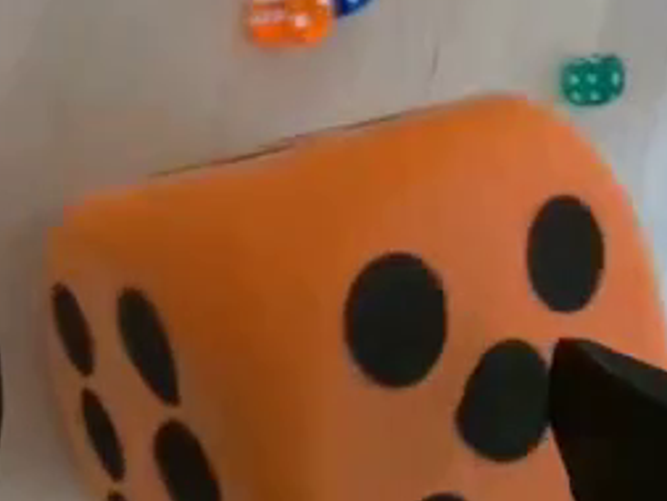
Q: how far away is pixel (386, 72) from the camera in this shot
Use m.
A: 0.222
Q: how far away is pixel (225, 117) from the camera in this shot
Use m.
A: 0.186
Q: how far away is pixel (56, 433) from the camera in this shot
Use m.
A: 0.163
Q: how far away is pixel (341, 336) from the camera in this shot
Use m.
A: 0.106
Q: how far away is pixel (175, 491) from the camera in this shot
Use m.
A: 0.127
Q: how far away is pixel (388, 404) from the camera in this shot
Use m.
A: 0.111
